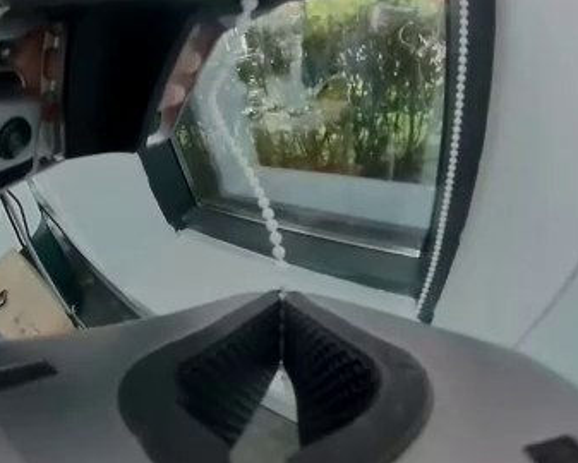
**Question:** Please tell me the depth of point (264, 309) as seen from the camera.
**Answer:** ~0.104 m

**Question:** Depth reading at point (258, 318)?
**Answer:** ~0.100 m

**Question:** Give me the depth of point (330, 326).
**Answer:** ~0.088 m

